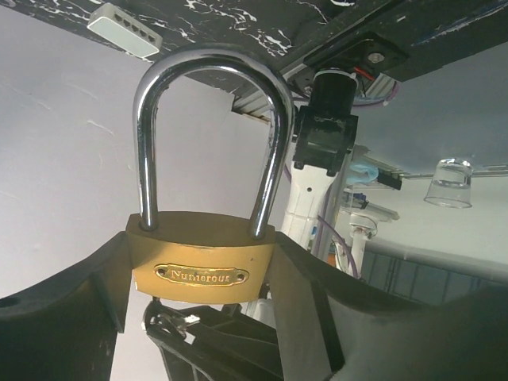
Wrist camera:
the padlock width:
2.0 inches.
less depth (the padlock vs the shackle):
The shackle.
